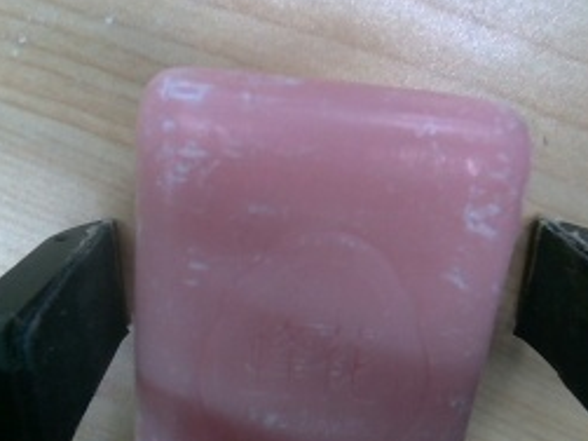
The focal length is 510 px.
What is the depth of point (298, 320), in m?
0.06
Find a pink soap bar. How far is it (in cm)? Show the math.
Location: (331, 193)
Opposite edges: (137, 290), (497, 300)
Span in pixels = sqrt((497 - 137)^2 + (300 - 290)^2) = 360 px
True span ≈ 4.4 cm
Distance from the camera = focal length * true span / span in pixels = 510 * 4.4 / 360 = 6.2 cm
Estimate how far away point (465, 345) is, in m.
0.06
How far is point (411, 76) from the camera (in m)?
0.09
